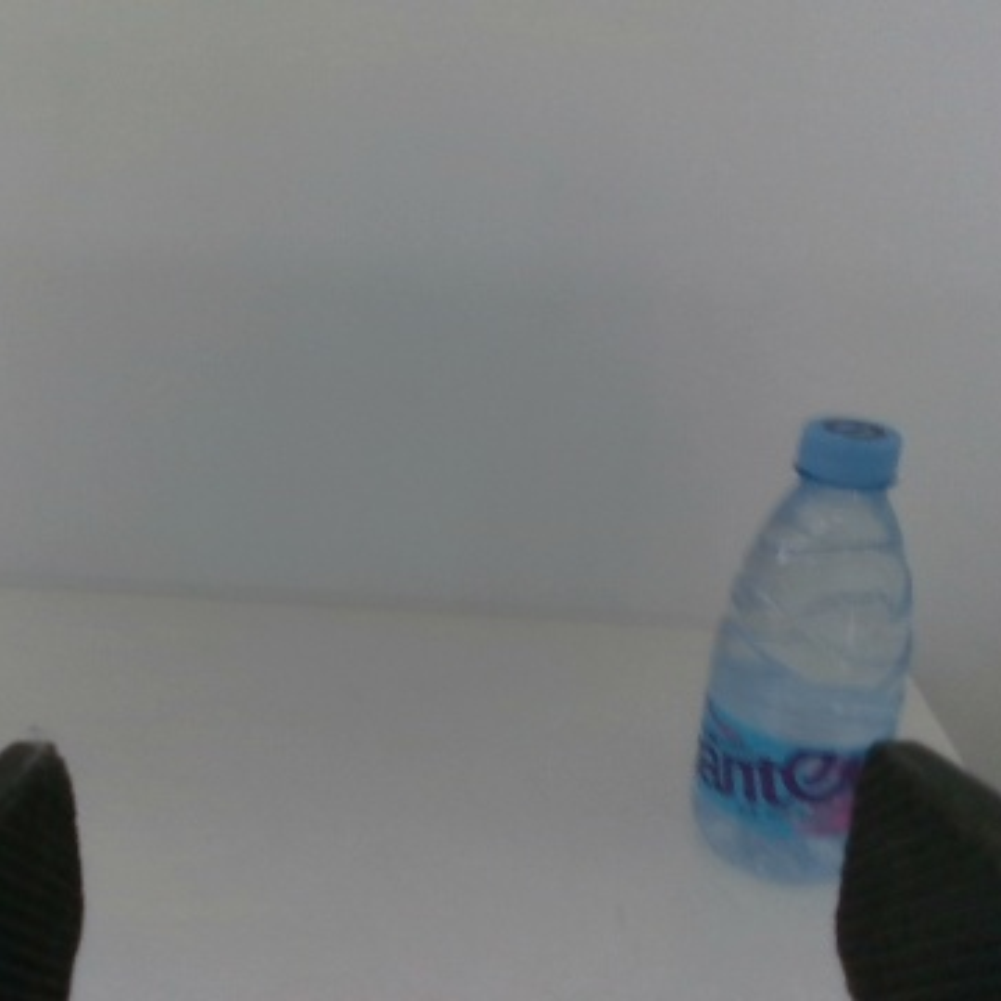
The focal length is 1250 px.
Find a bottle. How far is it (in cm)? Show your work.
Location: (807, 660)
Endpoints: (778, 880), (846, 420)
Size in the image = √((846 - 778)² + (880 - 420)²) = 465 px
True size ≈ 16.5 cm
Depth = focal length · true size / size in the image = 1250 · 16.5 / 465 = 44.4 cm
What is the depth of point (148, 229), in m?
0.571
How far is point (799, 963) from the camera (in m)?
0.409
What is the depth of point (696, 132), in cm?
54.3
